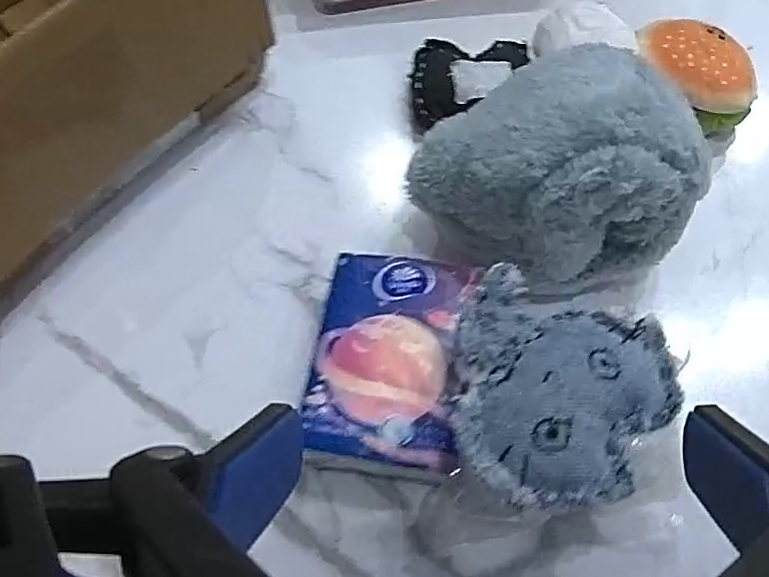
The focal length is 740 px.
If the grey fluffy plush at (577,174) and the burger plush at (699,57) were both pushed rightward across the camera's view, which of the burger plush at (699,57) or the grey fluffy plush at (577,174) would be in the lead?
the burger plush

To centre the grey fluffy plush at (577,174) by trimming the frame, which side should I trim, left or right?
left

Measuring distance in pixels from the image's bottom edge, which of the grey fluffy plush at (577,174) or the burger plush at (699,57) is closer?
the grey fluffy plush

